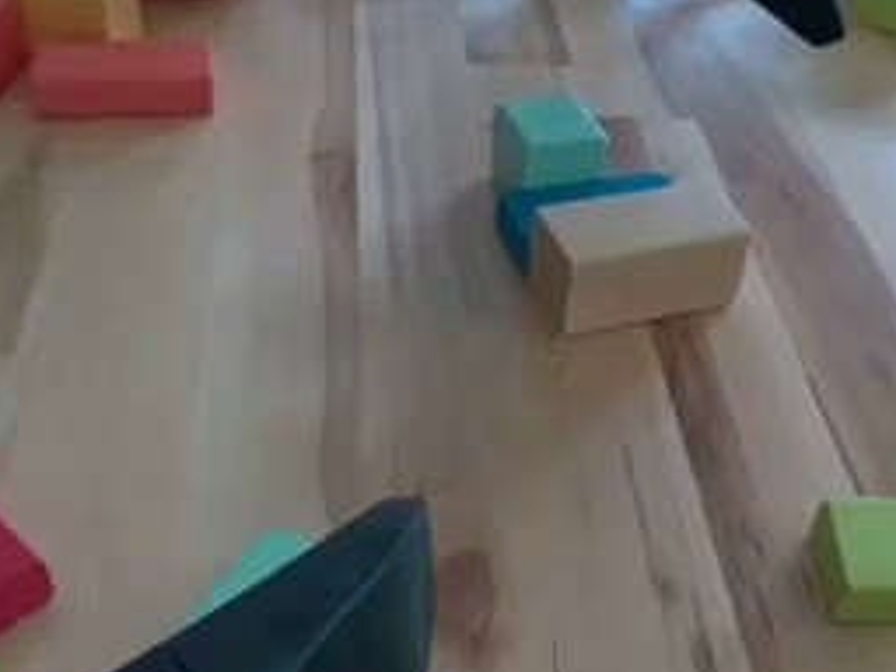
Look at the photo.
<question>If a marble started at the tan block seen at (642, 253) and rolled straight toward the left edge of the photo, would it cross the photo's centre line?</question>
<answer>yes</answer>
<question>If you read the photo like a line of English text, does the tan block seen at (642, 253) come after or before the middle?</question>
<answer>after</answer>
